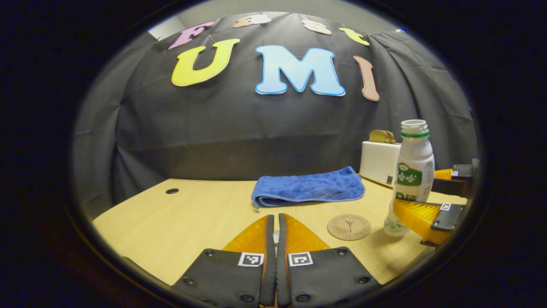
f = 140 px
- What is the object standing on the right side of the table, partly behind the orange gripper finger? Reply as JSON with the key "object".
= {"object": "white bottle"}
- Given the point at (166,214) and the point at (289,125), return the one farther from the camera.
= point at (289,125)
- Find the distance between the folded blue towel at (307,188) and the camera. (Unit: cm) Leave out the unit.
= 37.3
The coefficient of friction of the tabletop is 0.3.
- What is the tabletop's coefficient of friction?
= 0.3
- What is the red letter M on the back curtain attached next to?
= The M is blue, and it's between the yellow U and the I.
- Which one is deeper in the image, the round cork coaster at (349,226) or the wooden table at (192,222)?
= wooden table
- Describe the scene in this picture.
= A fisheye view shows a light wooden table in front of a black curtain decorated with colorful letters, including a large UMI. A cloth, a round coaster, a bottle and a white boxy object sit on the table. Black and orange gripper fingers with square markers reach in from the bottom, and another similar gripper is visible at the right.
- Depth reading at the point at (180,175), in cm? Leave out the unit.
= 55.4
